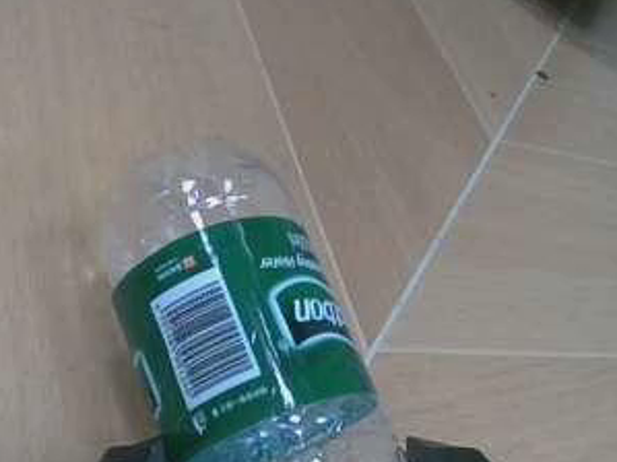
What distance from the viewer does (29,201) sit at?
27.7cm

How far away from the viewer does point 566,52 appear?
0.60m

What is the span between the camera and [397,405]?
0.968 feet

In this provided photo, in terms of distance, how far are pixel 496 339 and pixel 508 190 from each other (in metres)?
0.11

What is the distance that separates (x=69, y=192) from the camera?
0.945 feet

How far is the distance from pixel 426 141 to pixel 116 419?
0.25 metres

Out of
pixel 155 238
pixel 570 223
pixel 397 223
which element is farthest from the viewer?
pixel 570 223

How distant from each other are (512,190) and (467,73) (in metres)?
0.10

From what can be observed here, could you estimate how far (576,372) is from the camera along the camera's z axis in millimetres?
364

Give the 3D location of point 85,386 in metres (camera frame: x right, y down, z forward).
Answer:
(-0.068, 0.048, 0.241)

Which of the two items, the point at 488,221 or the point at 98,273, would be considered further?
the point at 488,221

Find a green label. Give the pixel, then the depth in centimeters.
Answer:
(242, 339), 19.4 centimeters

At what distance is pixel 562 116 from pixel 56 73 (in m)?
0.33

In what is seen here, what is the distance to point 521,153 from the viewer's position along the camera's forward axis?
0.47 meters

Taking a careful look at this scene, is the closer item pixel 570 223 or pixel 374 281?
pixel 374 281

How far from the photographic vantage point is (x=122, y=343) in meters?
0.26

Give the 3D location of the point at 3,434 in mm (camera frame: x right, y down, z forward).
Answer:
(-85, 57, 218)

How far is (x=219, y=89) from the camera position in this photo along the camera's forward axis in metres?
0.37
